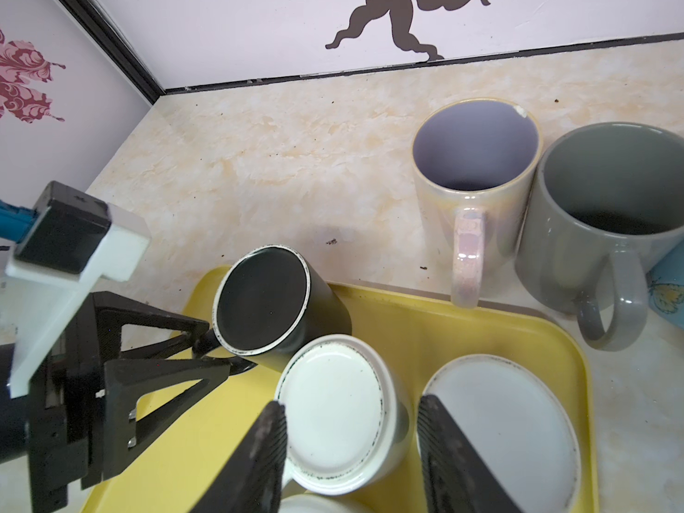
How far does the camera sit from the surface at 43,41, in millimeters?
It's roughly 551 mm from the lens.

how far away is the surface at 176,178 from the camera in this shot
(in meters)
0.512 m or so.

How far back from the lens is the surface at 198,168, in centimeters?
Its depth is about 50.5 cm.

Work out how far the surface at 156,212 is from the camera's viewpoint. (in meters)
I'd estimate 0.486 m.

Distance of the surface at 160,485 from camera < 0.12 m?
Nope

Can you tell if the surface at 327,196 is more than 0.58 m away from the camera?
Nope

